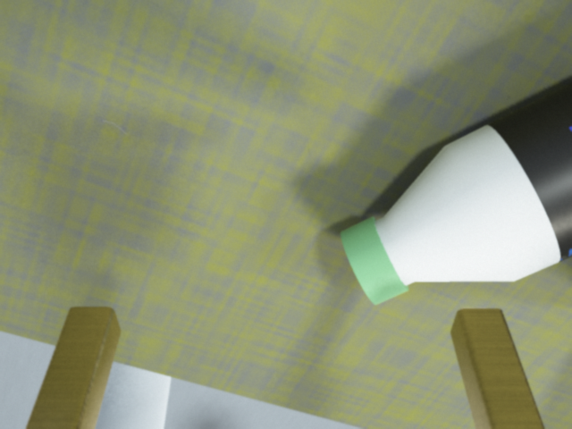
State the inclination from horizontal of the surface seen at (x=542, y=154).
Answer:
56 degrees.
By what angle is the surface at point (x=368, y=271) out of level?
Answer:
29 degrees.
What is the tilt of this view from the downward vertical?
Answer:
33 degrees.
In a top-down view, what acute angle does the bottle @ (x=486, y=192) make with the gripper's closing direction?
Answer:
29 degrees.
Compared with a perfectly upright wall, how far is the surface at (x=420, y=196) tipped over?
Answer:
8 degrees.
